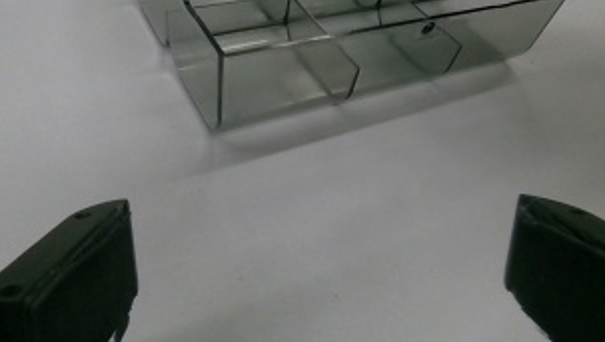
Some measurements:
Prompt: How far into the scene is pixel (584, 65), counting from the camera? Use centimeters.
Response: 27 centimeters

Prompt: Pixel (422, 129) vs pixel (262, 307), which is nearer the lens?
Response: pixel (262, 307)

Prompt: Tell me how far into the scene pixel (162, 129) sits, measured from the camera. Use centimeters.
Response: 18 centimeters

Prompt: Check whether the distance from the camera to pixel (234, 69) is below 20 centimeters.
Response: yes

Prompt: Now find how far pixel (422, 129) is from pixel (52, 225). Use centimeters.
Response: 16 centimeters

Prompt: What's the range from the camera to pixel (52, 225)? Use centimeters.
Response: 14 centimeters

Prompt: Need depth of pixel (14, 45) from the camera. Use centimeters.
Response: 20 centimeters

